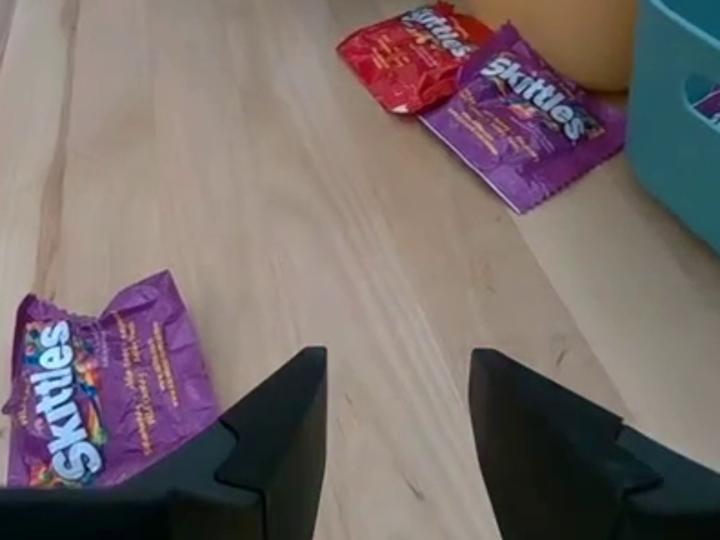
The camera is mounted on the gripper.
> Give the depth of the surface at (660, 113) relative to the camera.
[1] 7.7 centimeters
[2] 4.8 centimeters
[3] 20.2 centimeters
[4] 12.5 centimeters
[3] 20.2 centimeters
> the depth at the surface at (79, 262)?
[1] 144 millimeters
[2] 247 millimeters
[2] 247 millimeters
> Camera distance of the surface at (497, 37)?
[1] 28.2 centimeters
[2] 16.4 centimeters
[1] 28.2 centimeters
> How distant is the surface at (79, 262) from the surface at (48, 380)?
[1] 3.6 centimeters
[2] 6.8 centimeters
[2] 6.8 centimeters
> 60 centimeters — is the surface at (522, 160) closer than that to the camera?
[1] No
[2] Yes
[2] Yes
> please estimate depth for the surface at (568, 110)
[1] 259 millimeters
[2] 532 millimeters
[1] 259 millimeters
